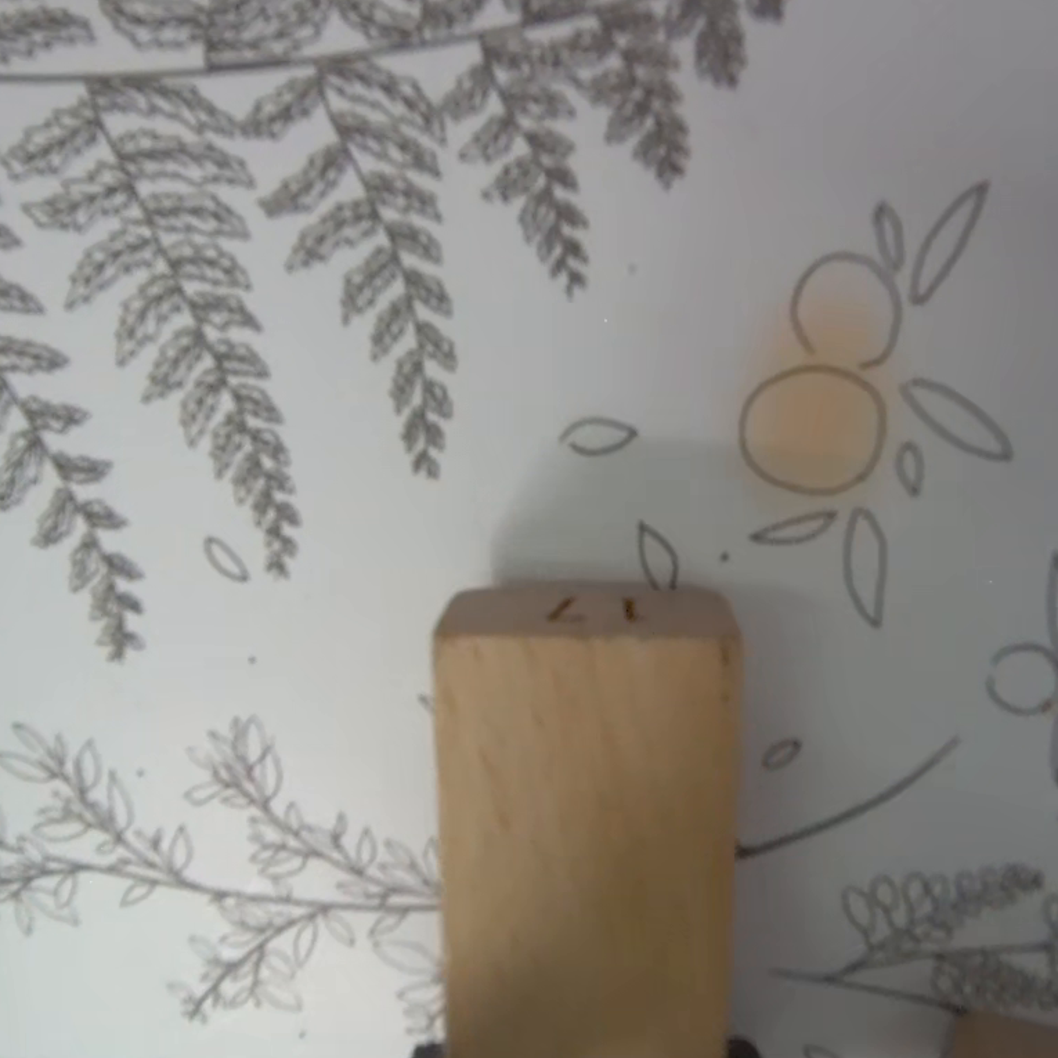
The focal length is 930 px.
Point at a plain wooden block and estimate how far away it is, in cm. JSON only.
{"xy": [589, 681], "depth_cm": 7.8}
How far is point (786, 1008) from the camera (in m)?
0.10
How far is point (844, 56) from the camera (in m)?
0.08
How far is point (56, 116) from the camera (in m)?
0.09
